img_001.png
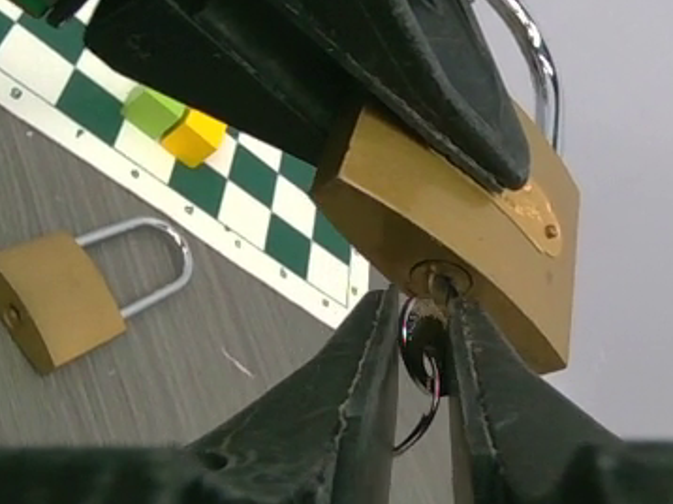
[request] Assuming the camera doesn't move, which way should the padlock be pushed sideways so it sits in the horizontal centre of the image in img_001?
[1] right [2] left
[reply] 1
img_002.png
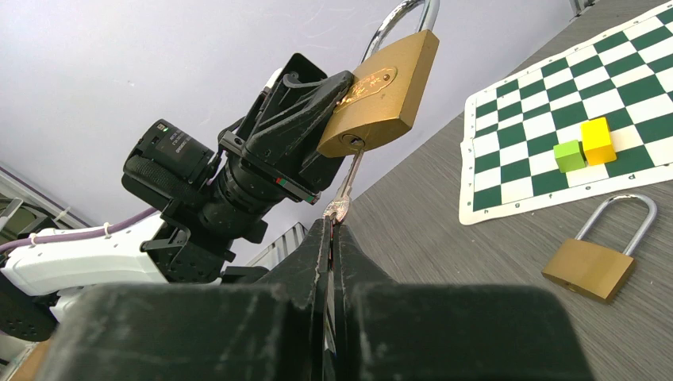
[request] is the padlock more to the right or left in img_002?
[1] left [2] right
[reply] 2
